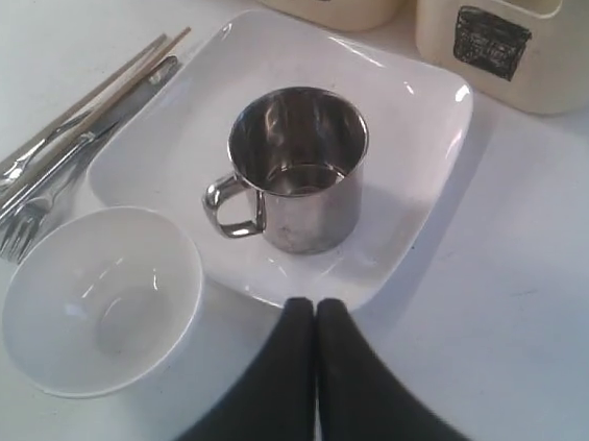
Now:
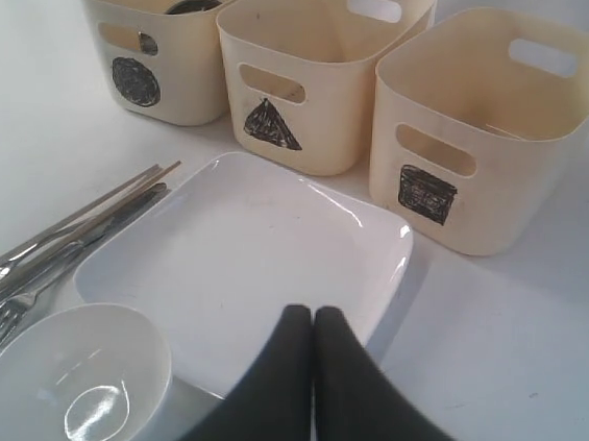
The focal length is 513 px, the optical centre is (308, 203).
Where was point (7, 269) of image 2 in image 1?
[18, 170]
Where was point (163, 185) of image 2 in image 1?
[173, 58]
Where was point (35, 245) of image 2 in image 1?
[43, 141]
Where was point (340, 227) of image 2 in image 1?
[382, 93]
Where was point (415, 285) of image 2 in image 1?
[475, 156]
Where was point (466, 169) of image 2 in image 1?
[545, 5]
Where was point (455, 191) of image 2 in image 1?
[528, 36]
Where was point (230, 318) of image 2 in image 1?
hidden
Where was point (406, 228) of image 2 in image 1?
[464, 89]
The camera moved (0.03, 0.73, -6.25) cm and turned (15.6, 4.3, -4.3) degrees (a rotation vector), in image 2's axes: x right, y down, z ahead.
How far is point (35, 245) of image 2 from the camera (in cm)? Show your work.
Match in image 1: (43, 141)
Lens distortion: small
Corrected for the turn = (43, 141) rotated by (-15.6, -4.3, 4.3) degrees = (-7, 260)
Shift in x = -7 - 35 = -42 px
Pixels from centre = -7 - 308 = -315 px
Depth = (focal length * move right - pixels from centre * move ahead) / shift = (513 * 0.03 - (-315) * (-6.25)) / (-42) = (15.39 - 1968.75) / (-42) = -1953.36 / (-42) = 46.5 cm
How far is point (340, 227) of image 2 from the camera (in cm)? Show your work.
Match in image 1: (382, 93)
Lens distortion: small
Corrected for the turn = (382, 93) rotated by (-15.6, -4.3, 4.3) degrees = (344, 239)
Shift in y = 239 - 227 = 12 px
Pixels from centre = 239 - 203 = 36 px
Depth = (focal length * move down - pixels from centre * move ahead) / shift = (513 * 0.73 - 36 * (-6.25)) / 12 = (374.49 - (-225)) / 12 = 599.49 / 12 = 50.0 cm
